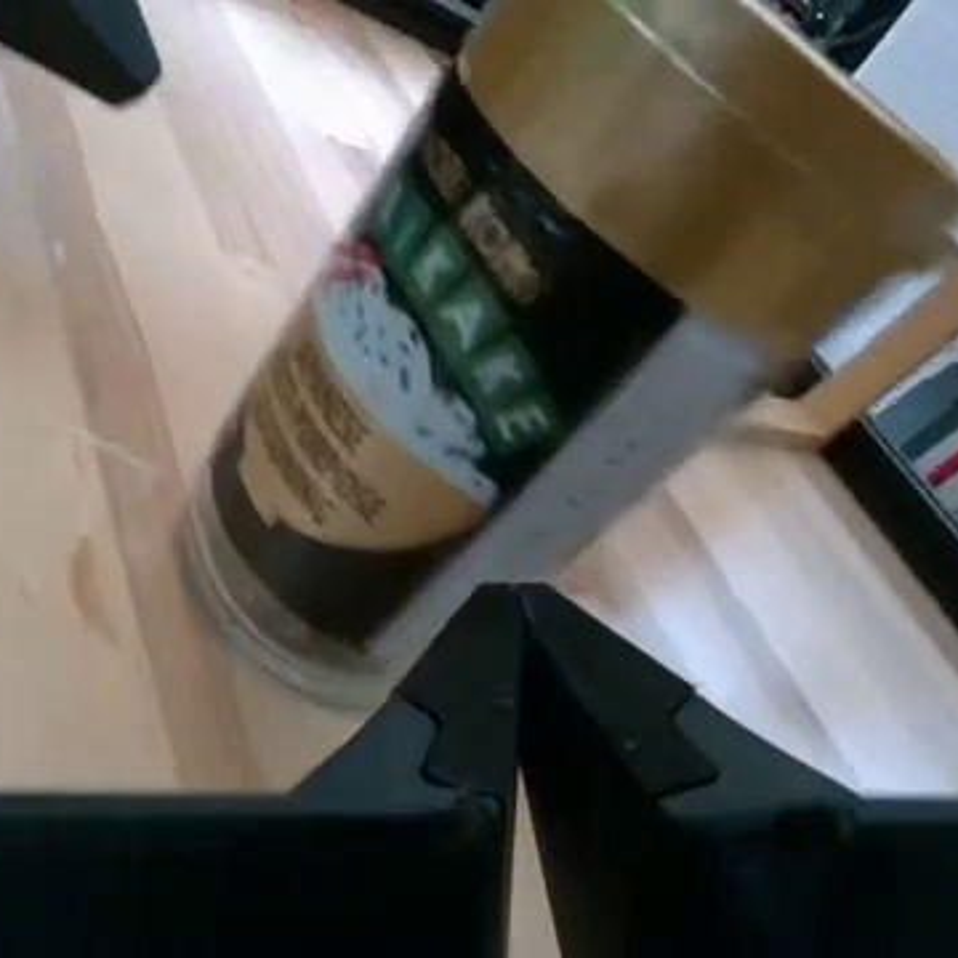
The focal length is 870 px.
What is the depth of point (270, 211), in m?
0.23
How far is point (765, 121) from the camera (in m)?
0.08
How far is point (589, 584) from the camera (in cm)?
20.5
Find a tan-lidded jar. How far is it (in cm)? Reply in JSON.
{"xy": [650, 200], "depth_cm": 8.8}
